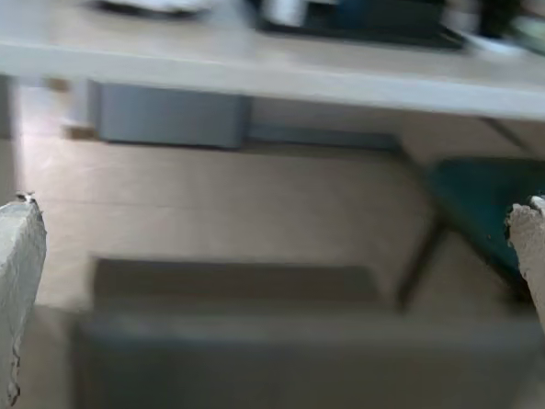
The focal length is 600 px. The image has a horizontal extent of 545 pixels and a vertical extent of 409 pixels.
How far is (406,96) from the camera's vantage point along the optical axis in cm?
79.6

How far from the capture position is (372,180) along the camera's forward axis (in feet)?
8.168

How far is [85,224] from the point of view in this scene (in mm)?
1873

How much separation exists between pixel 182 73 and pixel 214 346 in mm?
419

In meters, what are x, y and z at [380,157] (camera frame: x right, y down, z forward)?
(0.462, -0.203, 2.684)

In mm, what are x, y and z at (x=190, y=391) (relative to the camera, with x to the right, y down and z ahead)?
(-58, 132, 412)

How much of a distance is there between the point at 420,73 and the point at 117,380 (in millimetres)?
599

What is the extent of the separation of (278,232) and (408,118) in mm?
977

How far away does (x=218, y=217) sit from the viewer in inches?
80.12

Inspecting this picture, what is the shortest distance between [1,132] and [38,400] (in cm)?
57.4

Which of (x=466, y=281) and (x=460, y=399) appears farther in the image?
(x=466, y=281)

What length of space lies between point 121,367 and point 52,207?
1654mm

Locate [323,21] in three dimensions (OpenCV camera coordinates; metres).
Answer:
(0.079, -0.294, 0.998)

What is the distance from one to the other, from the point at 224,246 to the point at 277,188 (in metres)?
0.473

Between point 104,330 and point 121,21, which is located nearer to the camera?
point 104,330

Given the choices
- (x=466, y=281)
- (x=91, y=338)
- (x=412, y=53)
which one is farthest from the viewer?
(x=466, y=281)

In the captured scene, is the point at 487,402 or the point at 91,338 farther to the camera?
the point at 487,402

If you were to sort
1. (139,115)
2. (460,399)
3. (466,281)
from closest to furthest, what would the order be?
(460,399) < (466,281) < (139,115)

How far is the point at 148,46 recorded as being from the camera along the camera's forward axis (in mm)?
738

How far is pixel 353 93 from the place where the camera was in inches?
30.77

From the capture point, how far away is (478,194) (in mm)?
1084

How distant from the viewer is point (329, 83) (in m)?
0.772

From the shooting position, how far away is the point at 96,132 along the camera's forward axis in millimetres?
2381
